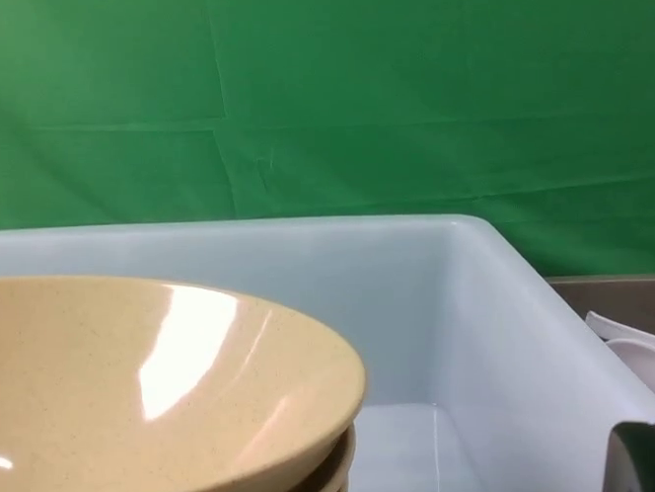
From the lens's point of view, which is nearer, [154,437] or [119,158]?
[154,437]

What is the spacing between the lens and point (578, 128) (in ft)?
2.543

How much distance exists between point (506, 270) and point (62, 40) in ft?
1.312

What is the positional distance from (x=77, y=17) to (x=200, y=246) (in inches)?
8.19

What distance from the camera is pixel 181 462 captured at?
0.380 metres

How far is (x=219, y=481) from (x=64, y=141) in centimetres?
54.9

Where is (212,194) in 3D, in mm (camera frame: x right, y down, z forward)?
(-99, -45, 775)

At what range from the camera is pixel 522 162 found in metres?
0.782

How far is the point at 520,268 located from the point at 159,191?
1.056 ft

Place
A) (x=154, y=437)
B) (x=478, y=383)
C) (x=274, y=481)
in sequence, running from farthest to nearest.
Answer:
(x=478, y=383), (x=154, y=437), (x=274, y=481)

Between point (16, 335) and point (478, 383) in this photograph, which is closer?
point (16, 335)

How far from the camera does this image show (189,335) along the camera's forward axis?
430mm

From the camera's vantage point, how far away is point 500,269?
2.068ft

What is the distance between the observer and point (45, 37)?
729 mm

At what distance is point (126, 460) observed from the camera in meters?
0.392

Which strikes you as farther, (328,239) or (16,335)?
(328,239)

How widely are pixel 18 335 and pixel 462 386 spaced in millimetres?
369

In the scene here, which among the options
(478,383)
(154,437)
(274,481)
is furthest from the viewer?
(478,383)

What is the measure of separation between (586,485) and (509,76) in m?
0.392

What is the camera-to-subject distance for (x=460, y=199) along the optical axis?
789 millimetres

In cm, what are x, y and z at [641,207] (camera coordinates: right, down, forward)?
(28.5, -3.4, 80.3)

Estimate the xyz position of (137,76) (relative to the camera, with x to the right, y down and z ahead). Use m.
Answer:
(-0.156, -0.139, 0.741)

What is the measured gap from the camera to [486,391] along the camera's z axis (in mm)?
637
